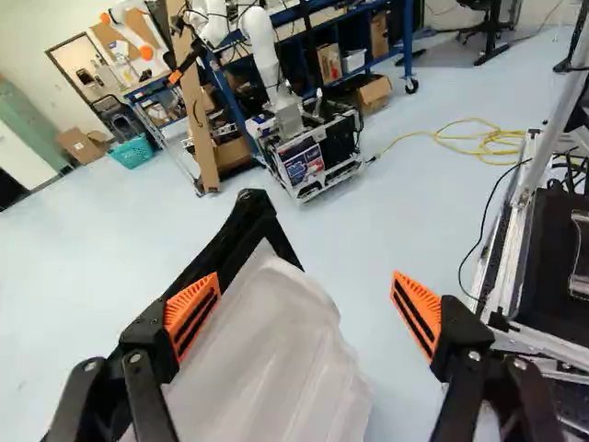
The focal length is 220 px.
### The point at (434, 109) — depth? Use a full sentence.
The point at (434, 109) lies at roughly 6.3 ft from the camera.

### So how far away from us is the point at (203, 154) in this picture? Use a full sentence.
The estimated depth of the point at (203, 154) from the camera is 6.0 ft.

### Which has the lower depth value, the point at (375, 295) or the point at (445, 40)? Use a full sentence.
Between the point at (375, 295) and the point at (445, 40), the one closer to the camera is the point at (375, 295).

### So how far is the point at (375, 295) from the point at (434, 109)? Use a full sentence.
The point at (434, 109) lies at a distance from the point at (375, 295) of about 6.2 ft.

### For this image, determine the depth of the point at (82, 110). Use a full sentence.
The estimated depth of the point at (82, 110) from the camera is 15.9 ft.

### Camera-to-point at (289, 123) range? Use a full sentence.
The z-distance from the camera to the point at (289, 123) is 4.4 ft.

